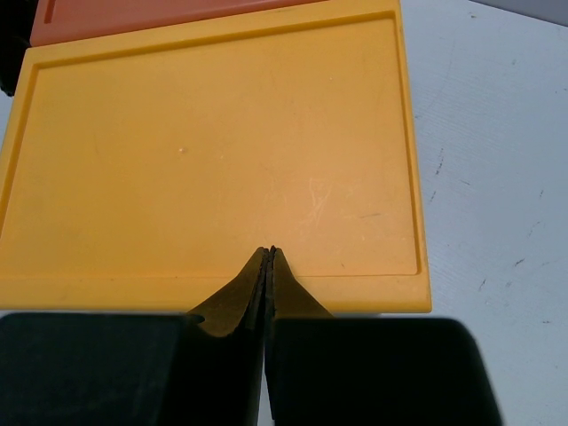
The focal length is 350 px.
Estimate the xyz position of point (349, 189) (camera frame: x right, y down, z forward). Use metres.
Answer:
(0.029, -0.013, 0.158)

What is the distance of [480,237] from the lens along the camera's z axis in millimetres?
364

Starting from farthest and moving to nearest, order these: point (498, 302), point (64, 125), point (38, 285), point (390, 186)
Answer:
point (498, 302) > point (64, 125) > point (38, 285) > point (390, 186)

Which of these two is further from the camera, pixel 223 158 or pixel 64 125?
pixel 64 125

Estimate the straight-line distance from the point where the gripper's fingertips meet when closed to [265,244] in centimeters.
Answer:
1.1

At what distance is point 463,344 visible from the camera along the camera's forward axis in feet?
0.106

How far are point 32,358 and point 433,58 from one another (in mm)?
495

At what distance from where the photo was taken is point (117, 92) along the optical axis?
0.658 feet

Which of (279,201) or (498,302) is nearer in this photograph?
(279,201)

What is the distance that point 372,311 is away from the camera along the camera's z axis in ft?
0.467

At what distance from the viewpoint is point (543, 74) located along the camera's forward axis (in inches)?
15.64

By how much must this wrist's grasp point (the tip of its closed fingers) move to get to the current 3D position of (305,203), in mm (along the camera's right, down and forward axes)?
(16, -23, 11)

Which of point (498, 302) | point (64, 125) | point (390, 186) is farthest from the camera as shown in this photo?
point (498, 302)

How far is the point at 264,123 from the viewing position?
0.176m

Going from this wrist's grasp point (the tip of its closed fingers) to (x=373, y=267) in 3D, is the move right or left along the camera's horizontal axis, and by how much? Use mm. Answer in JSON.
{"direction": "right", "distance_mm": 44}

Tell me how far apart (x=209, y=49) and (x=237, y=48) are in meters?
0.017

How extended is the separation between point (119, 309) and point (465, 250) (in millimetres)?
335

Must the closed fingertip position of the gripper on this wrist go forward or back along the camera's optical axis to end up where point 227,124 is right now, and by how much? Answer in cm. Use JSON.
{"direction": "forward", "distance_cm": 3.1}

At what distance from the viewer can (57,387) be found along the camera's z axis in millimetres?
30

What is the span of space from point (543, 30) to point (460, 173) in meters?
0.209

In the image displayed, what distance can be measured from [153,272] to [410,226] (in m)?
0.121

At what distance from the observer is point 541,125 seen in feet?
1.255

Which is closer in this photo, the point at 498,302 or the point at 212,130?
the point at 212,130

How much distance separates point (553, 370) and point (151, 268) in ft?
1.219

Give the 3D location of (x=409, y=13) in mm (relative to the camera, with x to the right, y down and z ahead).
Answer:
(164, -267, 449)

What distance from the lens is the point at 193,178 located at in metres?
0.177

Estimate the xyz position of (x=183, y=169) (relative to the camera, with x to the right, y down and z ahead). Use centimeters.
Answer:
(-5.2, -2.5, 17.9)
